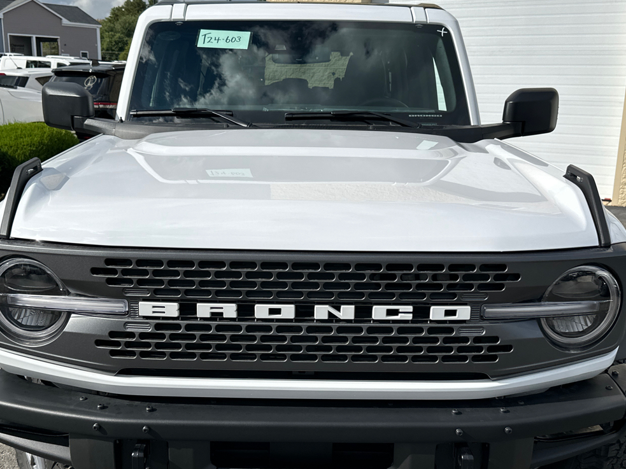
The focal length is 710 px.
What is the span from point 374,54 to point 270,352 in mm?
2099

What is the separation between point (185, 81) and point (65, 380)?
1884 mm

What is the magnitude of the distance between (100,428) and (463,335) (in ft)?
3.33

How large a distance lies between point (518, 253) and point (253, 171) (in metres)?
0.87

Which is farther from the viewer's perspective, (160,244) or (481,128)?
(481,128)

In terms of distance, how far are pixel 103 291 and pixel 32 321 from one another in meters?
0.27

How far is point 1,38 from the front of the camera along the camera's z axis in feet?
193

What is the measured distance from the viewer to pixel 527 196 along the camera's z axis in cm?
220

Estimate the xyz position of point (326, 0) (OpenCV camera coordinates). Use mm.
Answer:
(223, -4030, 12435)

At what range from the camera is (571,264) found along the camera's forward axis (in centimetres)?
197

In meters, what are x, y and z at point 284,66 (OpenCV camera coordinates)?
(-0.14, -0.82, 3.52)

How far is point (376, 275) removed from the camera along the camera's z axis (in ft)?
6.27

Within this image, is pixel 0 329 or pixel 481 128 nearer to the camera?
pixel 0 329

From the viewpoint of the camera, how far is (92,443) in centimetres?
188

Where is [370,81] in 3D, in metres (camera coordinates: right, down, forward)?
(0.28, -0.74, 3.49)

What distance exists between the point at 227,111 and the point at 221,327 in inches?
62.6

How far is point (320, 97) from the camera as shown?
3391mm

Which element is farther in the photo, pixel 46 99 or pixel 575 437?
pixel 46 99

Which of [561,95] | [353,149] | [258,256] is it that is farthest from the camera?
[561,95]

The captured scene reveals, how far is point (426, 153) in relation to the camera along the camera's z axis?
2.70 meters

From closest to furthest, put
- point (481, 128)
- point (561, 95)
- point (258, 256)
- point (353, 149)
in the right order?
point (258, 256) < point (353, 149) < point (481, 128) < point (561, 95)

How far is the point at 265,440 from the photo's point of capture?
1853 millimetres

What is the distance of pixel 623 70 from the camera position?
1014 cm
